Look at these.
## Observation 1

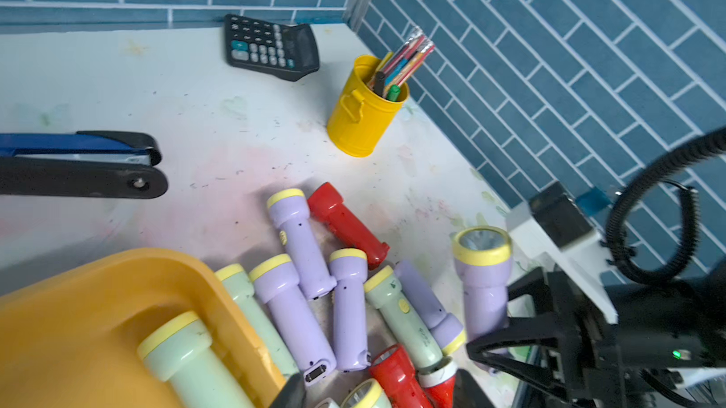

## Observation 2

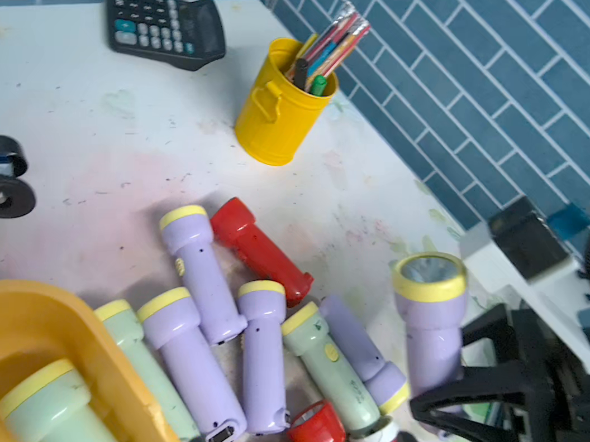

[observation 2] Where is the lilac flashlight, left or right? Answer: Right.
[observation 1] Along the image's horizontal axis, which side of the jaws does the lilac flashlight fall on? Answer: Right.
